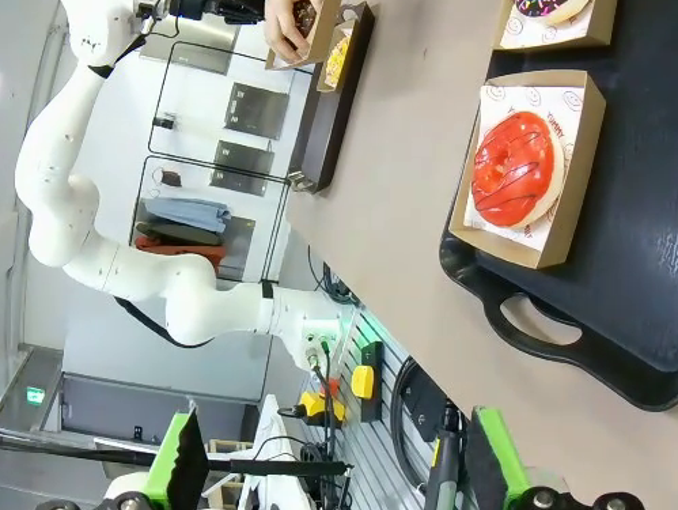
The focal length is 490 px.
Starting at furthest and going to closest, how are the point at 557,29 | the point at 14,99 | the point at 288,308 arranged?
the point at 14,99 → the point at 288,308 → the point at 557,29

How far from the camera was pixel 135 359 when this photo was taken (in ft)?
14.894

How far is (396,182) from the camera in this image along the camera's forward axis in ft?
2.100

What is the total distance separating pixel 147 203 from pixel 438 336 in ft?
13.864

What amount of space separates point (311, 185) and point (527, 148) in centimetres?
66.6

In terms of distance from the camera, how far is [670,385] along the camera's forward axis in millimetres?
218

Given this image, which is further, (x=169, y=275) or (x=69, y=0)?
(x=169, y=275)

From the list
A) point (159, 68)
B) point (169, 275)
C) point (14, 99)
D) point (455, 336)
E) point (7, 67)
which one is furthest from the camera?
point (159, 68)

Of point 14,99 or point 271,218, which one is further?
point 271,218

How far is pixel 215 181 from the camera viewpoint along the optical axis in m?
4.407

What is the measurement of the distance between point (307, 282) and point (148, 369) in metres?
2.027

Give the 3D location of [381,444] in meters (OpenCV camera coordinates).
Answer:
(0.076, 0.332, 0.824)

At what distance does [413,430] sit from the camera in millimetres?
742

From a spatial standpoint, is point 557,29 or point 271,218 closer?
point 557,29

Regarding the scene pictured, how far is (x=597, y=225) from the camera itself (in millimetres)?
308

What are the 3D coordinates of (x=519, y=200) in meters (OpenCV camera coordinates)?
(0.132, -0.041, 0.343)

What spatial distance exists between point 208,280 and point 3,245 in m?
3.496

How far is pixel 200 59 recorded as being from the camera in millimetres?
4091

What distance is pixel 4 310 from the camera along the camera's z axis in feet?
11.983

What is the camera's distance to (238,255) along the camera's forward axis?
4624 mm

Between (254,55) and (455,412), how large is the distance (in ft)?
13.777

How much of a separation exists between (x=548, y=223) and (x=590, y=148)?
6.4cm

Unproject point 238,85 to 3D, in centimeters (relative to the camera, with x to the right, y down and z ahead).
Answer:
(-90.2, -154.8, 423.7)
